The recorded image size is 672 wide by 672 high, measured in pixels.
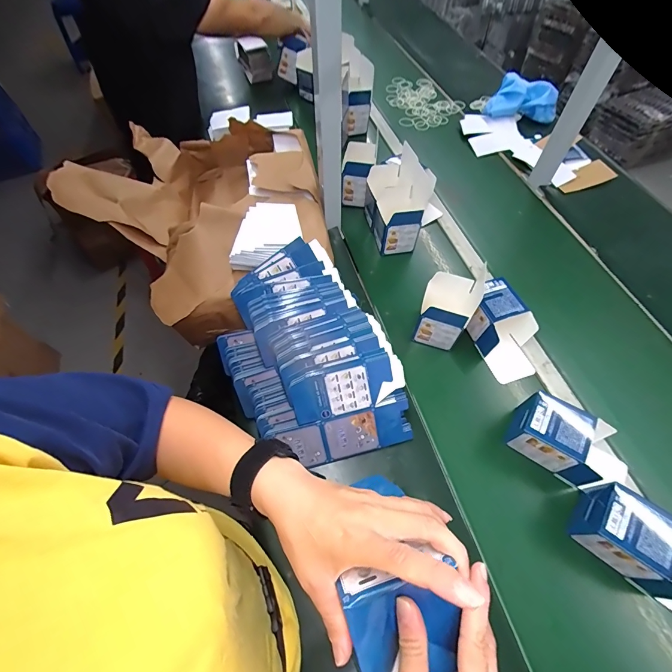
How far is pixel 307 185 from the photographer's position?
795mm

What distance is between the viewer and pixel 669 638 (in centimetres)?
46.4

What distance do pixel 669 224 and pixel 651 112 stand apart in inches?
53.22

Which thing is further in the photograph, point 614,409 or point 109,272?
point 109,272

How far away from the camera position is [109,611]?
16.9 centimetres

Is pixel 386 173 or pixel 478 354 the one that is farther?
pixel 386 173

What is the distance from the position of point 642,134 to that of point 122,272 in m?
2.528

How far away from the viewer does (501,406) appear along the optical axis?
65.0 cm

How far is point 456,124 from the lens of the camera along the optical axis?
1.037m

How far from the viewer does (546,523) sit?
0.571 metres

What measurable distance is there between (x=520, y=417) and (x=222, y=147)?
899 millimetres

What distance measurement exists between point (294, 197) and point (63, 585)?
0.702 metres

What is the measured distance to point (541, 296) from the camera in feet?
2.480

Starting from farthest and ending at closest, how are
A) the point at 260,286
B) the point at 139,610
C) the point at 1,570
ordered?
the point at 260,286
the point at 139,610
the point at 1,570

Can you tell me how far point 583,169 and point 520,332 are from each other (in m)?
0.587

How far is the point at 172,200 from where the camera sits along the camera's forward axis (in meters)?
0.841

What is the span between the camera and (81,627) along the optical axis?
6.27 inches

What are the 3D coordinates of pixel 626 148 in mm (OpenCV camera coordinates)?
(1450, -932, 1738)

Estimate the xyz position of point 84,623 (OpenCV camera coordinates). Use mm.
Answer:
(-119, 135, 161)

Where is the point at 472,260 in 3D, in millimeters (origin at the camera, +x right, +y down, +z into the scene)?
(312, -173, 795)

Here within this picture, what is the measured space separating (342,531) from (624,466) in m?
0.581

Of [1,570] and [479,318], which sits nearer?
[1,570]

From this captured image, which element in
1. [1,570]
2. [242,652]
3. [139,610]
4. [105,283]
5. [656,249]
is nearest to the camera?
[1,570]
